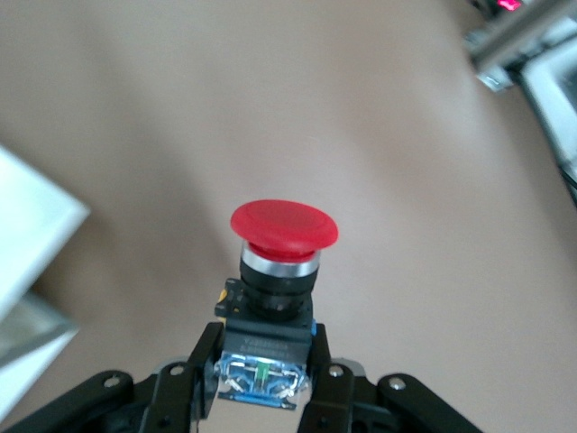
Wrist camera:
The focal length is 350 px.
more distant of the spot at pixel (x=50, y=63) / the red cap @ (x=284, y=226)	the spot at pixel (x=50, y=63)
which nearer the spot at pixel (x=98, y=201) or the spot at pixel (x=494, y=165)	the spot at pixel (x=98, y=201)
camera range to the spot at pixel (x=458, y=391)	17 inches
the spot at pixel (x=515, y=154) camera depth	17 inches
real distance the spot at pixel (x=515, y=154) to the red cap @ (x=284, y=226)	17 inches
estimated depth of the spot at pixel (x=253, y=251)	5 inches
